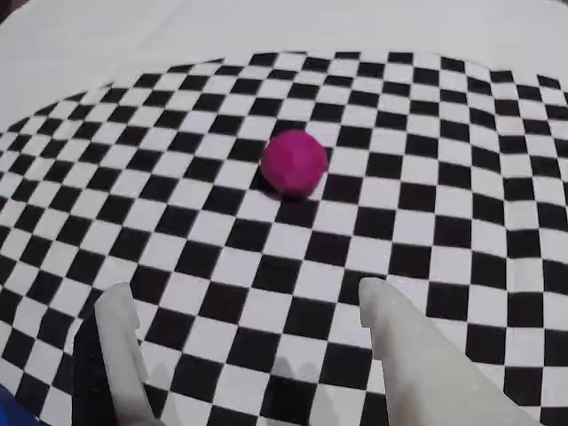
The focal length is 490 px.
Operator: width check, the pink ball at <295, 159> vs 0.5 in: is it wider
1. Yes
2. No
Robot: 1
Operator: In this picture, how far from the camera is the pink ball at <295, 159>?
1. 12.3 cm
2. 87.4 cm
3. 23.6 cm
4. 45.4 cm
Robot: 3
